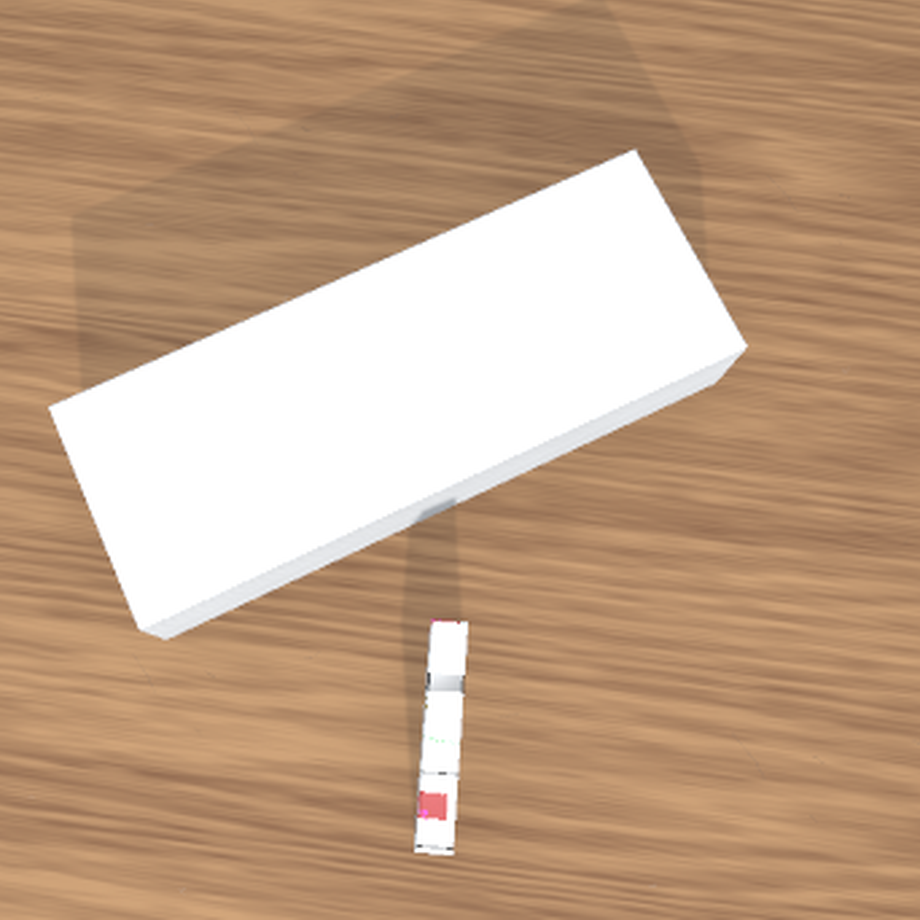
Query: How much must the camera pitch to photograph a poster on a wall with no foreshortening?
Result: roughly 77 degrees
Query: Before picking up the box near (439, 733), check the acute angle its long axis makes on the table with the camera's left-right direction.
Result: roughly 86 degrees
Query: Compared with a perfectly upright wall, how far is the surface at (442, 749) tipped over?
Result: roughly 89 degrees
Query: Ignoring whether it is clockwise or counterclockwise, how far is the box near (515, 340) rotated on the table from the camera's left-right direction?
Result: roughly 26 degrees
